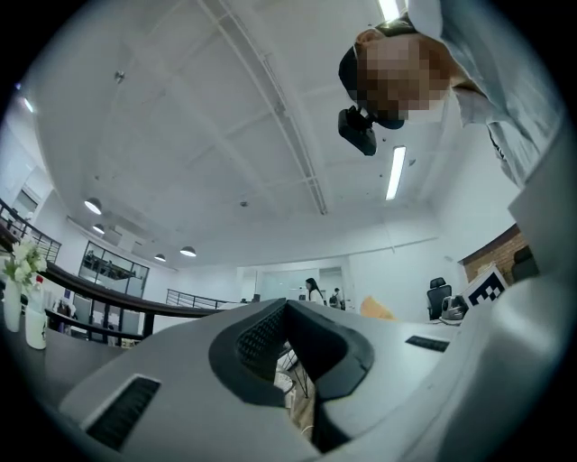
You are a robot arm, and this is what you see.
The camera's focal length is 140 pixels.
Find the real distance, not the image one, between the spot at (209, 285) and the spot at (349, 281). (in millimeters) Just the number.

5106

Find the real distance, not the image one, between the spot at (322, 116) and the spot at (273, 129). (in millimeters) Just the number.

819

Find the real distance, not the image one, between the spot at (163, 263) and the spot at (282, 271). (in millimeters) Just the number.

5552

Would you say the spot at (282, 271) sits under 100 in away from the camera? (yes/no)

no

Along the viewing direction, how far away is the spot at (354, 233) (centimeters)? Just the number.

314.2

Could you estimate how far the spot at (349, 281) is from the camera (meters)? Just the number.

4.289

